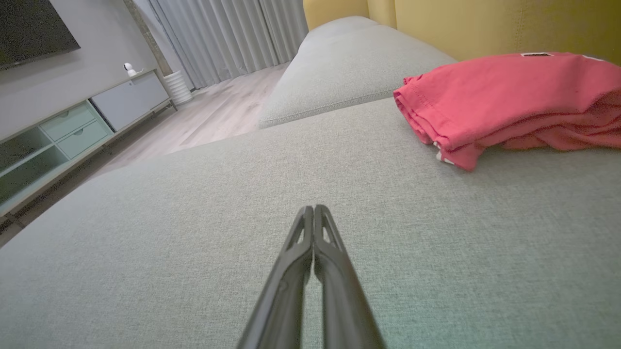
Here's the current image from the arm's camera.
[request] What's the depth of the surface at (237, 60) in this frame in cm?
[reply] The surface at (237, 60) sits about 349.4 centimetres away.
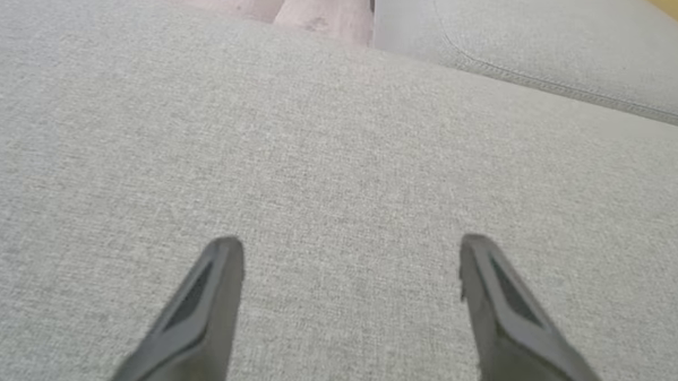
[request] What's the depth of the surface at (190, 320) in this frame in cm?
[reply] The surface at (190, 320) sits about 8.1 centimetres away.
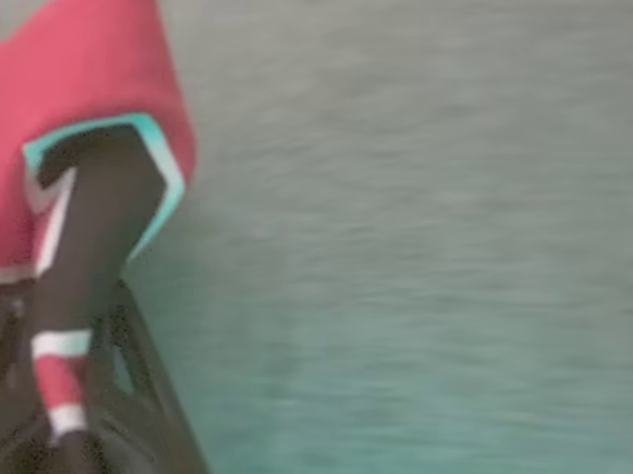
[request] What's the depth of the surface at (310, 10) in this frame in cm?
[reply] The surface at (310, 10) sits about 15.0 centimetres away.
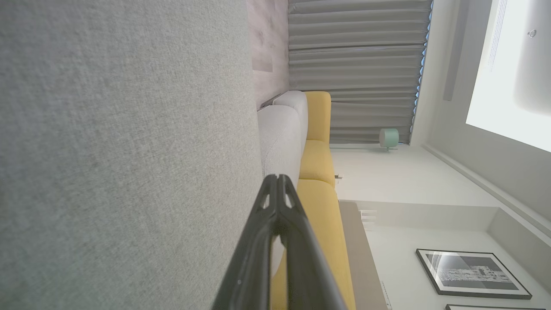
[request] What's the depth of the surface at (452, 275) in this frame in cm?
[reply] The surface at (452, 275) sits about 149.9 centimetres away.
